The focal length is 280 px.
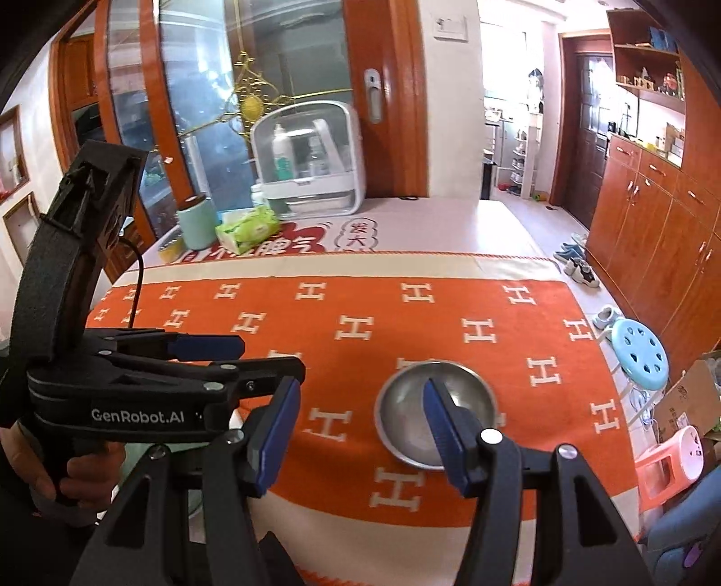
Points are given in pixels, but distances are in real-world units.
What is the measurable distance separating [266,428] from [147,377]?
4.9cm

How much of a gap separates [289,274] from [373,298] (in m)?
0.176

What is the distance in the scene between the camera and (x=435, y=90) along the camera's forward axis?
1.696ft

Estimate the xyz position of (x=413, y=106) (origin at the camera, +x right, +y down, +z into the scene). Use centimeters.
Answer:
(13.5, -52.7, 55.7)

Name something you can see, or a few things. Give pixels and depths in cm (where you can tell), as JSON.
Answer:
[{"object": "white storage box", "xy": [311, 157], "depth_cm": 59.3}, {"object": "mint cup", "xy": [195, 222], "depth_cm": 58.8}, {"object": "orange H-patterned cloth", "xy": [360, 297], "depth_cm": 43.3}, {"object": "green tissue pack", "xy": [248, 227], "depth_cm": 56.9}, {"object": "blue stool", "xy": [639, 354]}]

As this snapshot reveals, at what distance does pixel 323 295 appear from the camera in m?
0.446

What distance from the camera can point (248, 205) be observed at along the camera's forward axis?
2.745 ft

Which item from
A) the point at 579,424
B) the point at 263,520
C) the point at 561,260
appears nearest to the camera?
the point at 263,520

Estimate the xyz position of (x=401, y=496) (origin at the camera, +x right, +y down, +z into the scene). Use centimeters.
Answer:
(3.8, 17.8, 21.8)

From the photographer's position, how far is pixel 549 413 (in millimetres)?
252

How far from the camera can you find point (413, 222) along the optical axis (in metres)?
0.613

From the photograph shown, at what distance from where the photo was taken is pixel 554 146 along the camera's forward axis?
2100 mm

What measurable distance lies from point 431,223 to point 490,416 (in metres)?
0.490

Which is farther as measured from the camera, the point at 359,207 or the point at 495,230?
the point at 359,207

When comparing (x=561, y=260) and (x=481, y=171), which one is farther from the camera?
(x=561, y=260)

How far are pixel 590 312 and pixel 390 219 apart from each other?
1.511 metres

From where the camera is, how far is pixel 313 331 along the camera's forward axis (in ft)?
1.277

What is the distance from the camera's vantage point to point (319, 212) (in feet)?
2.194
